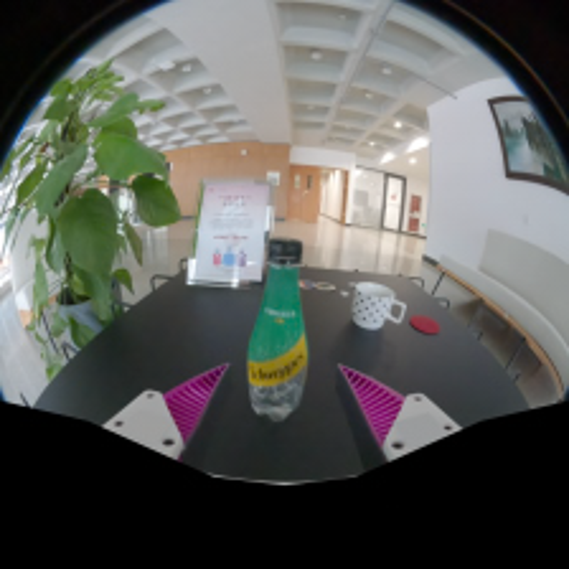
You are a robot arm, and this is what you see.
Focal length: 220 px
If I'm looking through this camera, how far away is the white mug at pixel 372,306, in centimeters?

That's 43.2cm.

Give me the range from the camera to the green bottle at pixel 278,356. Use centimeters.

It's 19.6cm away.

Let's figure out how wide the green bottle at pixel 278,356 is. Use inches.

I'd say 2.1in.

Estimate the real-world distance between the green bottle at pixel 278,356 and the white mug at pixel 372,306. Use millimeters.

Straight line: 301mm.

